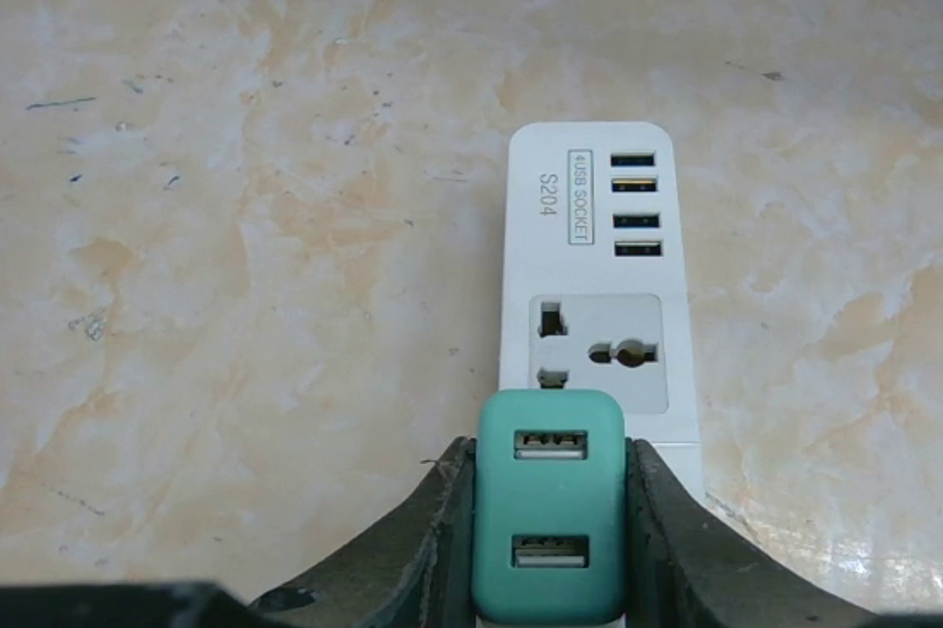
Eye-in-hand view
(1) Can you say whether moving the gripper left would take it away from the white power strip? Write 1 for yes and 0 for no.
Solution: 1
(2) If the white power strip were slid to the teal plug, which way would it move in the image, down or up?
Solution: down
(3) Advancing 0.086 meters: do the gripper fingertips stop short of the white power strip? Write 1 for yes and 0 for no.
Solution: 0
